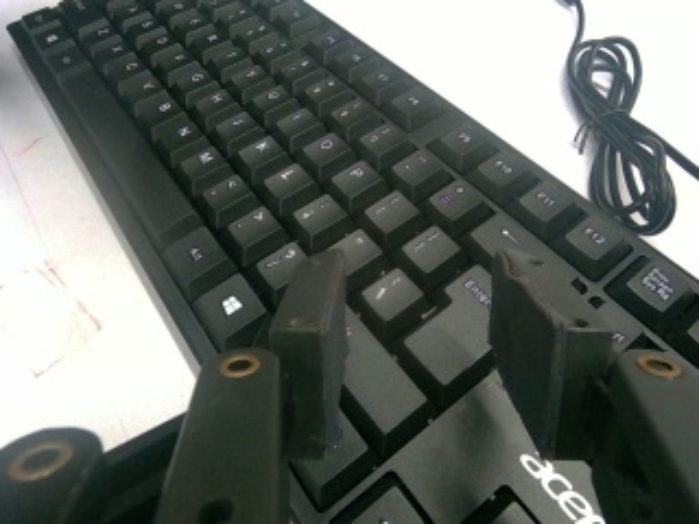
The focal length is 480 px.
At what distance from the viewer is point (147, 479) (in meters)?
0.065

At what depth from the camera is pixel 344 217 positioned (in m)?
0.153

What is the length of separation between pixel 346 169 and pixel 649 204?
10.4 centimetres

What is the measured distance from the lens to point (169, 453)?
0.218ft

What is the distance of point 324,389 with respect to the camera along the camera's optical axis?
0.247 ft

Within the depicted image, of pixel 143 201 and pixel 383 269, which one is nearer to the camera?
pixel 383 269

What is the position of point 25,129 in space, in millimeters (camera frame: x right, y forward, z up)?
(-149, 226, 61)

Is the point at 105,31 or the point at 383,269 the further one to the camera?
the point at 105,31

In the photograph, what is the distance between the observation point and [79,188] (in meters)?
0.201

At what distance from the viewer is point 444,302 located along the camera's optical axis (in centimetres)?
13.5

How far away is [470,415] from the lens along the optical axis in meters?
0.118

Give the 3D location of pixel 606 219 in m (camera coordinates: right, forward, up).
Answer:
(0.082, 0.146, 0.014)

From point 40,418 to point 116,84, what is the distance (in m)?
0.140

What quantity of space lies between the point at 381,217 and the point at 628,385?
98 millimetres

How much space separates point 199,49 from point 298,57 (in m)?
0.047

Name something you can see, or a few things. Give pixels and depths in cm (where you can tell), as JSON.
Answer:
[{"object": "coiled cable", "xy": [619, 140]}, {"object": "keys", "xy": [276, 140], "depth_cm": 18.4}]

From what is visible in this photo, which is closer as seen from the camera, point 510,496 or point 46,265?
point 510,496

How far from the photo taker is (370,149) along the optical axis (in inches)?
6.67
